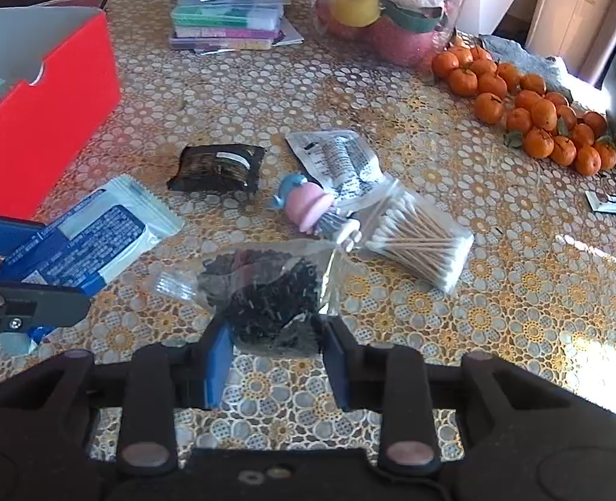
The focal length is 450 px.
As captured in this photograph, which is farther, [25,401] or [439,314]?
[439,314]

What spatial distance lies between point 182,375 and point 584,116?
57.3 centimetres

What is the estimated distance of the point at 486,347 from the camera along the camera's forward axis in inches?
12.18

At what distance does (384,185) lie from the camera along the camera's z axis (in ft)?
1.23

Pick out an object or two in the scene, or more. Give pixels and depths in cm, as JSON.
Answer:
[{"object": "red box", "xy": [37, 134], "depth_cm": 31.3}]

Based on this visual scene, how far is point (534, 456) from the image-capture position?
0.181ft

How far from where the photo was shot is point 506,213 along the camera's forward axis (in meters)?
0.39

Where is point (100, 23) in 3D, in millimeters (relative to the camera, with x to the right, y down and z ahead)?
(-191, -208, 346)

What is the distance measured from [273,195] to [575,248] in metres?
0.29

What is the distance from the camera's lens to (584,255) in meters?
0.37

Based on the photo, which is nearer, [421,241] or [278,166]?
[421,241]

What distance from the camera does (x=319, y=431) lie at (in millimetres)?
266

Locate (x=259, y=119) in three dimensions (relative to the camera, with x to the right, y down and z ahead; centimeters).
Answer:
(-4.8, -12.9, 43.2)

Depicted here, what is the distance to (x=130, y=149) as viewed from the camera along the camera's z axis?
39.2 cm

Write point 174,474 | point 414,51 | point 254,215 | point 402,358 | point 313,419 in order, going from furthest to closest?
point 414,51 → point 254,215 → point 313,419 → point 402,358 → point 174,474

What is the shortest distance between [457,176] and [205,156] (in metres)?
0.24

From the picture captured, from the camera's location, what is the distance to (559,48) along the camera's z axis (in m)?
1.35

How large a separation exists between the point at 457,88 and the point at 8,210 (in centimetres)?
48.8
